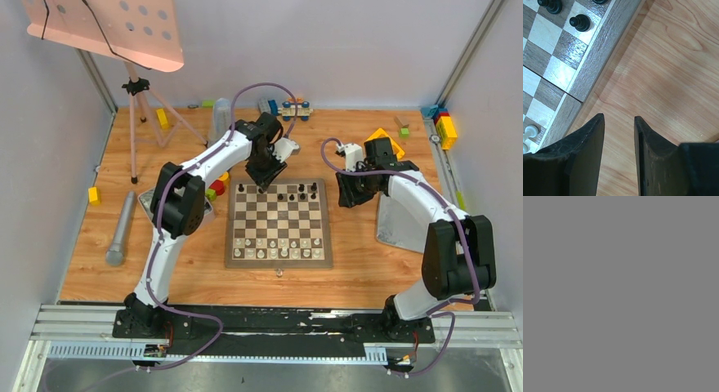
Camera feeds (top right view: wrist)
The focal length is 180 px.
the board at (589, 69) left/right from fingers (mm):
32 left
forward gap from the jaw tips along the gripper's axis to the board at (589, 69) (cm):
5.8
